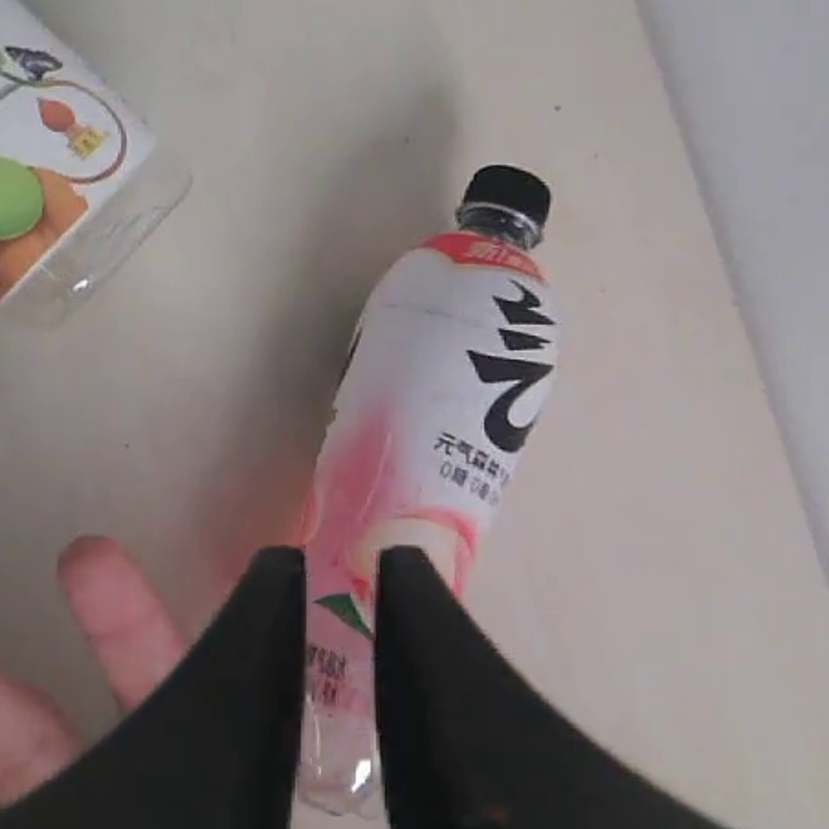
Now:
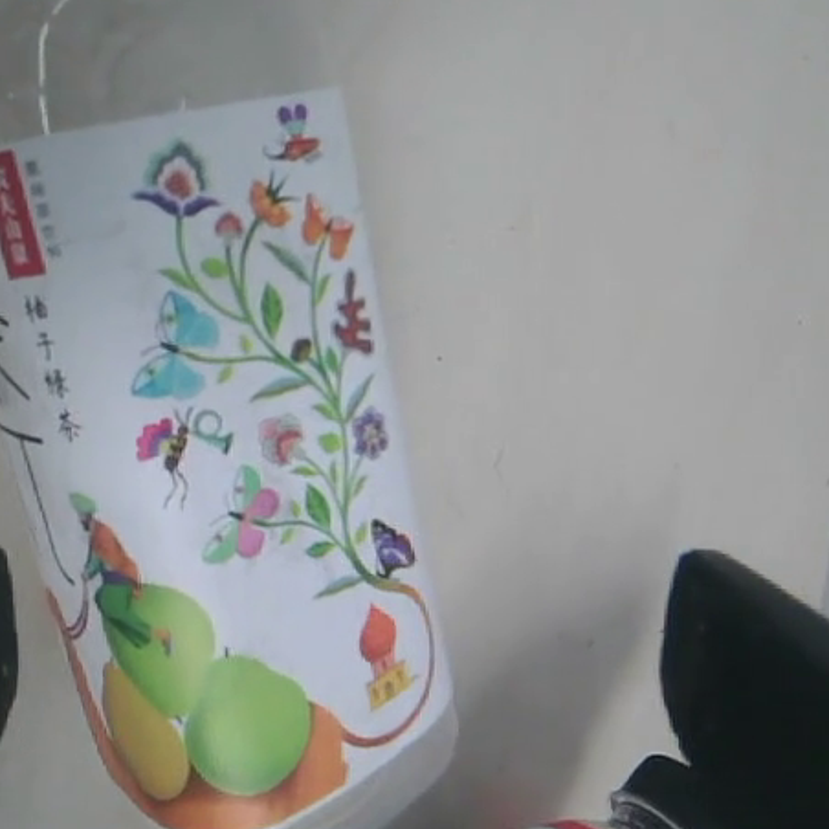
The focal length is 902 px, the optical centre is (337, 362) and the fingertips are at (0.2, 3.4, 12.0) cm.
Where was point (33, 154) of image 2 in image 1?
out of view
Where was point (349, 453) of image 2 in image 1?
out of view
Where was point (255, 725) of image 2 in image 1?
out of view
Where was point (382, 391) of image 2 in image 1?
out of view
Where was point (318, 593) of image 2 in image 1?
out of view
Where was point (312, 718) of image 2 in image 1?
[37, 175]
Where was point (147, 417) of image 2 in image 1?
out of view
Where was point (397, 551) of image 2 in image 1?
[39, 61]
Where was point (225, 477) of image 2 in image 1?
out of view
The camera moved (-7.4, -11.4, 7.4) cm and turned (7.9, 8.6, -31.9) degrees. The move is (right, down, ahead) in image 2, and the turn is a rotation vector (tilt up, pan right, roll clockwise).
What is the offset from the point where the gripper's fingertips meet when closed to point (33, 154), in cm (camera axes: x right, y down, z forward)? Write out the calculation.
In image 1: out of view, so can't triangulate
Depth ≈ 11.7 cm
Right of the camera = (x - centre x) × depth / focal length = (33 - 337) × 11.7 / 902 = -3.9 cm
Down from the camera = (y - centre y) × depth / focal length = (154 - 362) × 11.7 / 902 = -2.7 cm
From the fingertips = (right, down, depth) - fingertips = (-3.9, -2.7, 11.7) - (0.2, 3.4, 12.0) = (-4.1, -6.1, -0.3) cm
Between the fingers? no
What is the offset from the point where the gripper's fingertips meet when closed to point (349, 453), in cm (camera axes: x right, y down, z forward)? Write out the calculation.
In image 1: out of view, so can't triangulate
Depth ≈ 14.4 cm
Right of the camera = (x - centre x) × depth / focal length = (349 - 337) × 14.4 / 902 = 0.2 cm
Down from the camera = (y - centre y) × depth / focal length = (453 - 362) × 14.4 / 902 = 1.5 cm
From the fingertips = (right, down, depth) - fingertips = (0.2, 1.5, 14.4) - (0.2, 3.4, 12.0) = (0.0, -1.9, 2.4) cm
Between the fingers? no
